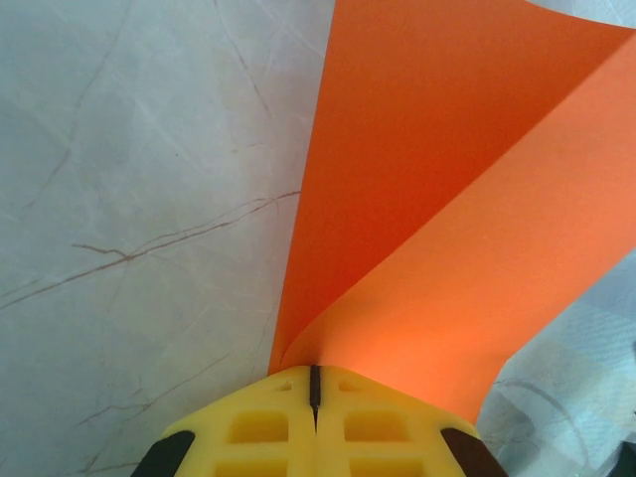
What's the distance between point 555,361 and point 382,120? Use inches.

About 6.5 inches.

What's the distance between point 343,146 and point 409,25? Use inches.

About 1.1 inches.

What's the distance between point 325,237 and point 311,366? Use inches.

About 1.2 inches.

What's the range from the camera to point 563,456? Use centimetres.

Roughly 23.6 centimetres from the viewpoint.

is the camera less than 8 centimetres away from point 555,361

No.

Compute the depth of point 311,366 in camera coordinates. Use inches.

It's 3.5 inches away.

